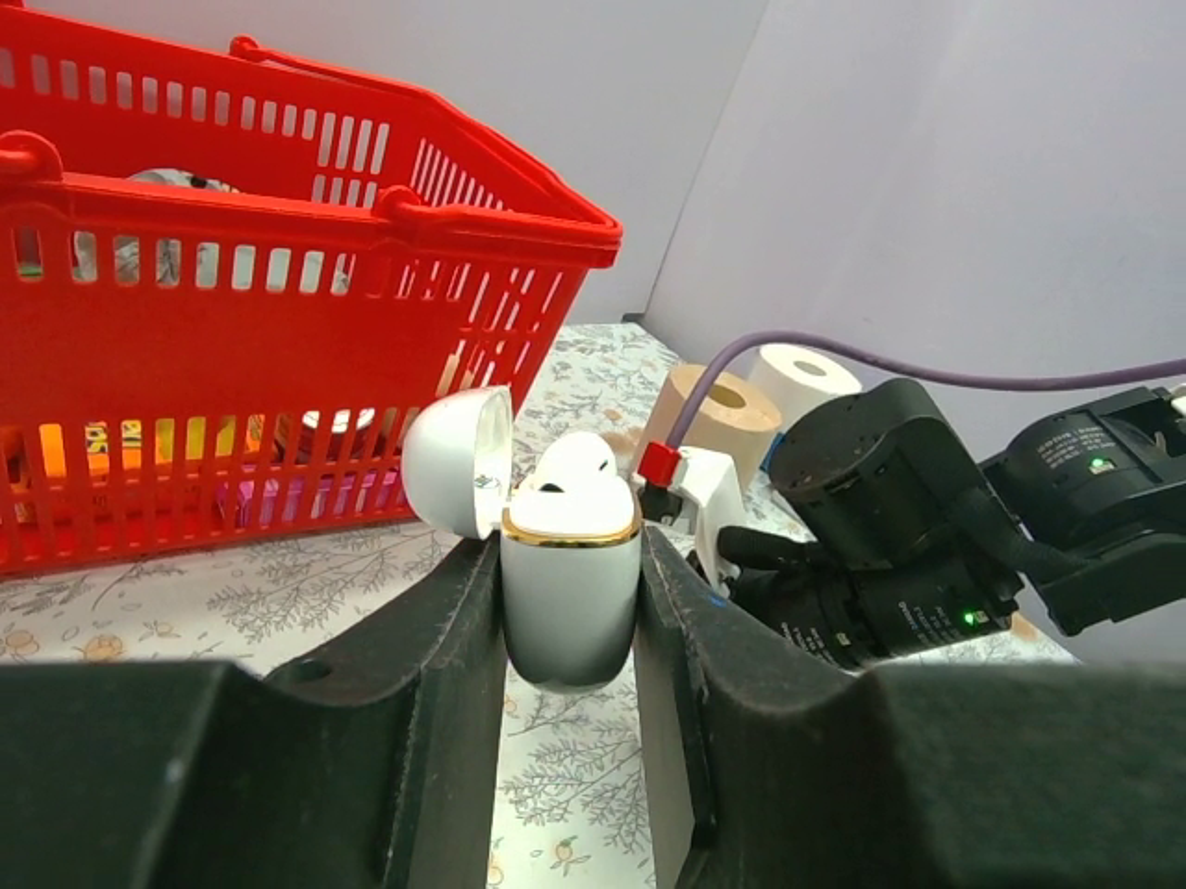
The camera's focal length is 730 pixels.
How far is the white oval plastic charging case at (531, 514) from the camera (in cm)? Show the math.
True size ≈ 5.1 cm
Edges: (455, 395), (625, 661)
Apparent size = √((625 − 455)² + (661 − 395)²) = 316 px
Depth = focal length × true size ÷ apparent size = 730 × 5.1 ÷ 316 = 11.8 cm
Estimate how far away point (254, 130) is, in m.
0.556
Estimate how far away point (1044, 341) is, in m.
0.686
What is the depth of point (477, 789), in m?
0.096
